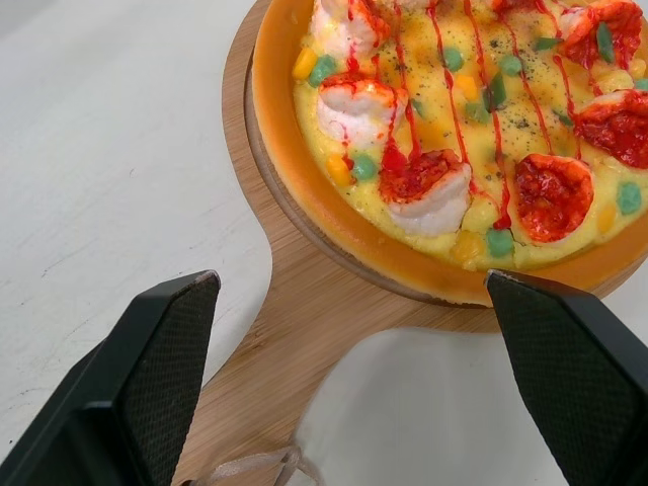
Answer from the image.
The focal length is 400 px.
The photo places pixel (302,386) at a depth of 0.135 m.
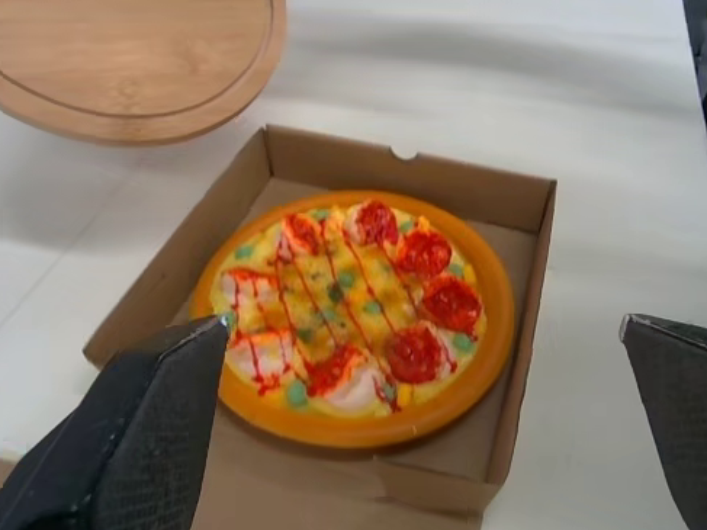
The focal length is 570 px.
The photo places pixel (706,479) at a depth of 0.073 m.
